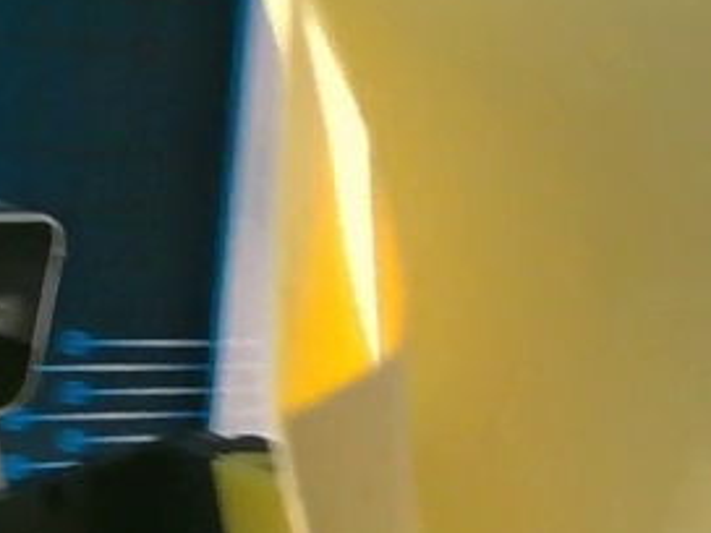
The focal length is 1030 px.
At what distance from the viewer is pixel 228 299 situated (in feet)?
2.224

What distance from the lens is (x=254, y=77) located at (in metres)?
0.637

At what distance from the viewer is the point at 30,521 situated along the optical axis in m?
0.213

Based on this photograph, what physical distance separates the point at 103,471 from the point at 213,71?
495mm

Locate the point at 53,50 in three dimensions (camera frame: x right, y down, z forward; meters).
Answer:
(-0.193, -0.138, 0.656)

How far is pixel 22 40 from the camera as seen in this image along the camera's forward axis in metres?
0.648

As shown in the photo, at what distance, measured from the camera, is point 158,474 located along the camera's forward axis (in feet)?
0.814

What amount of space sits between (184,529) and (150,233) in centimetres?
48.2

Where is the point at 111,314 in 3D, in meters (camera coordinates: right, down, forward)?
(-0.169, 0.033, 0.713)

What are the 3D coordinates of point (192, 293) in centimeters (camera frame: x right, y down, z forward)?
(-11.5, 1.9, 72.9)

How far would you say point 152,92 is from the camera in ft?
2.247

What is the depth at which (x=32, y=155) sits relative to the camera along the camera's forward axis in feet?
2.192

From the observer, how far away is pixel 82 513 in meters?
0.226

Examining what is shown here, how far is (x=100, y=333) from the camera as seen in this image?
0.713 meters
